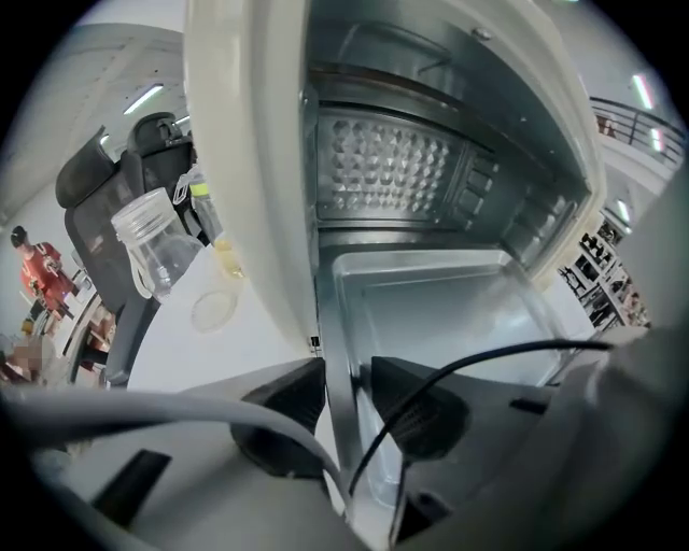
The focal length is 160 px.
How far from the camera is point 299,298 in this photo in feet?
0.286

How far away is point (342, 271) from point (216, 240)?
0.618 ft

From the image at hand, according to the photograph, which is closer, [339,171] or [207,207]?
[207,207]

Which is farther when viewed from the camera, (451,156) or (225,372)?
(451,156)

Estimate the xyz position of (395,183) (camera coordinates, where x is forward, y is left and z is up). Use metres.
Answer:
(0.284, -0.096, 0.184)

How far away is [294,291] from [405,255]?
10.6cm

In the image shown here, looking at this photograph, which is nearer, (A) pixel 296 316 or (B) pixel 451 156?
(A) pixel 296 316

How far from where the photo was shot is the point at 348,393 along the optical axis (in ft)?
0.303

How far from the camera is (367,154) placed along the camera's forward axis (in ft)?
0.784

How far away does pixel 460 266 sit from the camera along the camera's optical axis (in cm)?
15.7

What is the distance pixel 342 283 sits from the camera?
13.6 cm

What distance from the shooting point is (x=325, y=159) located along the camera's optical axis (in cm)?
23.6

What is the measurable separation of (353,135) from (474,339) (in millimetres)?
323

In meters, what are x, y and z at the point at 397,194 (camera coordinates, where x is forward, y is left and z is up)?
(0.302, -0.104, 0.170)

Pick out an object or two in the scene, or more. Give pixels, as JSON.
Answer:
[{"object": "toaster oven", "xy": [249, 130]}]

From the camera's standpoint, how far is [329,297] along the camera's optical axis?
0.123 m

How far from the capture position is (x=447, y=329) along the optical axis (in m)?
0.130

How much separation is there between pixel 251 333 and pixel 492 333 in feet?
0.910
